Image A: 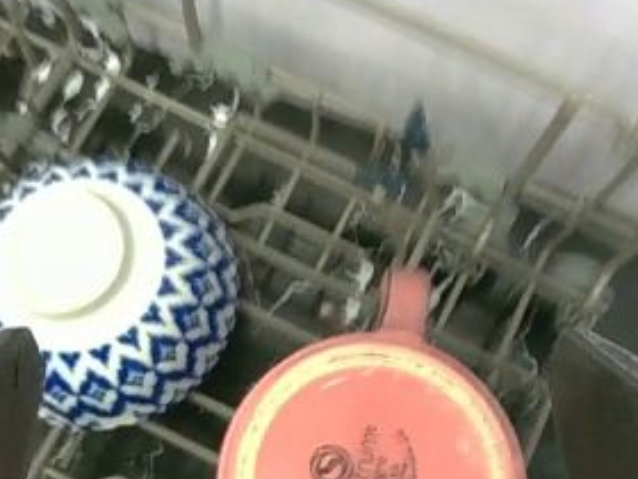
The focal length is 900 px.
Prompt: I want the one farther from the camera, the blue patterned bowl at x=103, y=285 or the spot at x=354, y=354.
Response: The farther one is the blue patterned bowl at x=103, y=285.

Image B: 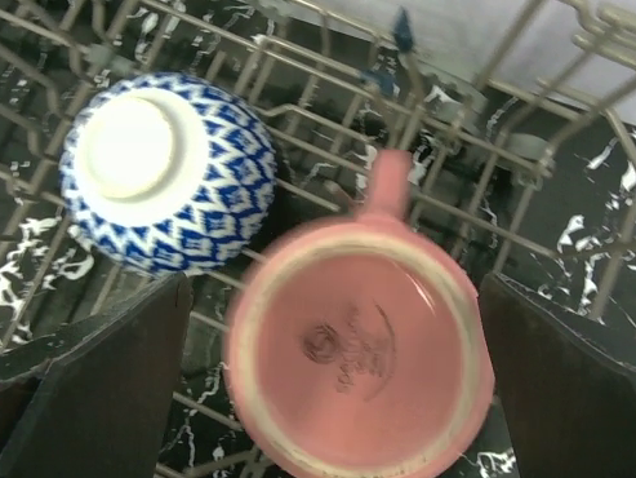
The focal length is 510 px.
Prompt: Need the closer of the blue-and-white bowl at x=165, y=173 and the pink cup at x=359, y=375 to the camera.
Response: The nearer one is the pink cup.

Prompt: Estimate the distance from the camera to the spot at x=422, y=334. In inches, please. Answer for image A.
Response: About 11.6 inches.

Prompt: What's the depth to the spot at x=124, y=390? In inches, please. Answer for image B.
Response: Depth: 4.2 inches.

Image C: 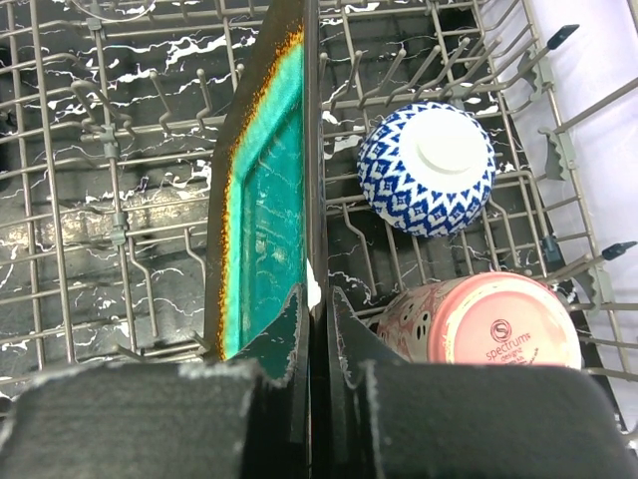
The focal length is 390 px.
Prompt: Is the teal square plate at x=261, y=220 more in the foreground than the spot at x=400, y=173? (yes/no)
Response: yes

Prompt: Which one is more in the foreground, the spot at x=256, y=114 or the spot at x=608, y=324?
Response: The spot at x=256, y=114 is nearer.

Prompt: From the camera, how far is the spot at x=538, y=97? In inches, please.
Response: The depth is 13.0 inches.

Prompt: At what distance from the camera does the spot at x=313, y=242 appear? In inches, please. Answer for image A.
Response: Its depth is about 17.0 inches.

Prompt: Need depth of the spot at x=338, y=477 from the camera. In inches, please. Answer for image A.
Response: Close to 10.0 inches.

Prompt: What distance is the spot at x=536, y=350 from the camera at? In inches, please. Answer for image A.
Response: About 16.7 inches.

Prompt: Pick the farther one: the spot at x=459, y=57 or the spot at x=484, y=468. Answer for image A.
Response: The spot at x=459, y=57 is farther.

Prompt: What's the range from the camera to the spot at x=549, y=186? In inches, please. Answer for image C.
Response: The spot at x=549, y=186 sits about 14.0 inches away.

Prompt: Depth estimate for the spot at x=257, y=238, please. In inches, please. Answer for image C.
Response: The camera is 9.2 inches from the spot at x=257, y=238.

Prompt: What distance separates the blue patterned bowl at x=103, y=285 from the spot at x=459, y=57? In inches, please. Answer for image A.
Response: About 6.4 inches, straight-line.

